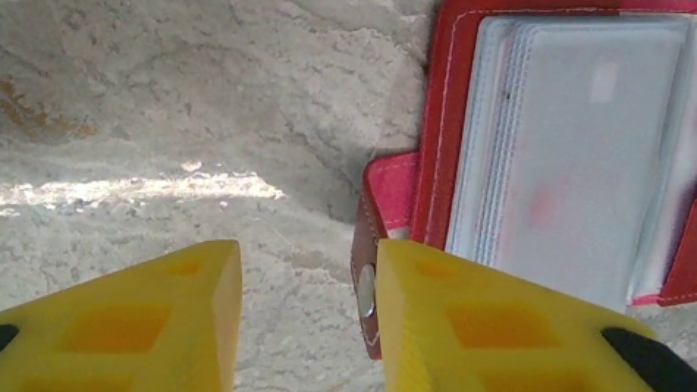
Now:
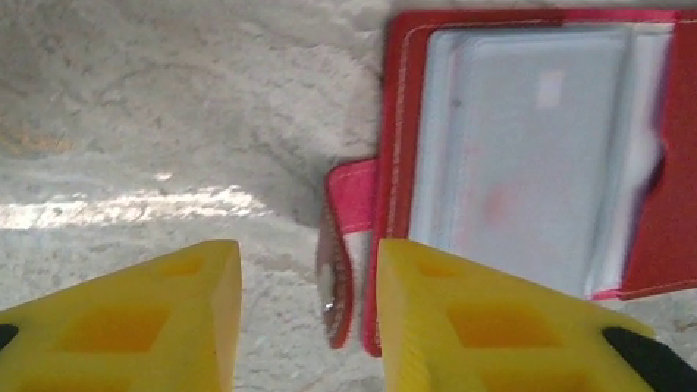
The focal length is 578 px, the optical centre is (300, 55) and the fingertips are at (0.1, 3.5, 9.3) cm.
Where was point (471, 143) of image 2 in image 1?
[519, 138]
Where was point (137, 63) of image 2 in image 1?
[167, 43]
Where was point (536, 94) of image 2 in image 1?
[589, 87]
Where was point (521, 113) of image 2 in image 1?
[572, 107]
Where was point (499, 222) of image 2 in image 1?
[543, 222]
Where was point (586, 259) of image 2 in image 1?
[630, 262]
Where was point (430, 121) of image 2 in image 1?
[476, 113]
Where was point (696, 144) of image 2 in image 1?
out of view
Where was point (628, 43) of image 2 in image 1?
[687, 35]
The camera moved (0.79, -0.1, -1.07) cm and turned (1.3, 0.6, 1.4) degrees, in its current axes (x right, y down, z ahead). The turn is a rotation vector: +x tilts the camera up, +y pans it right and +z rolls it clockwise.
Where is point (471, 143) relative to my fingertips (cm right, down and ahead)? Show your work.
Match in image 1: (519, 138)
Lens distortion: small
Corrected for the turn = (519, 138) rotated by (-1.3, -0.6, -1.4) degrees = (515, 146)
Shift in x = 515 - 471 = 44 px
Pixels from centre = 515 - 300 = 215 px
Depth = (focal length * move right - pixels from centre * move ahead) / shift = (578 * 0.79 - 215 * (-1.07)) / 44 = (456.62 - (-230.05)) / 44 = 686.67 / 44 = 15.6 cm
Right of the camera = (x - centre x) * depth / focal length = (471 - 300) * 15.6 / 578 = 4.6 cm
Down from the camera = (y - centre y) * depth / focal length = (143 - 55) * 15.6 / 578 = 2.4 cm
From the fingertips = (right, down, depth) - fingertips = (4.6, 2.4, 15.6) - (0.1, 3.5, 9.3) = (4.5, -1.1, 6.3) cm
Between the fingers? no
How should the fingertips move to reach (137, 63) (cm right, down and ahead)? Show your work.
Match in image 1: (167, 43)
Lens distortion: small
Corrected for the turn = (167, 43) rotated by (-1.3, -0.6, -1.4) degrees = (161, 59)
Shift in x = 161 - 137 = 24 px
Pixels from centre = 161 - 300 = -139 px
Depth = (focal length * move right - pixels from centre * move ahead) / shift = (578 * 0.79 - (-139) * (-1.07)) / 24 = (456.62 - 148.73) / 24 = 307.89 / 24 = 12.8 cm
Right of the camera = (x - centre x) * depth / focal length = (137 - 300) * 12.8 / 578 = -3.6 cm
Down from the camera = (y - centre y) * depth / focal length = (63 - 55) * 12.8 / 578 = 0.2 cm
From the fingertips = (right, down, depth) - fingertips = (-3.6, 0.2, 12.8) - (0.1, 3.5, 9.3) = (-3.7, -3.3, 3.5) cm
Between the fingers? no
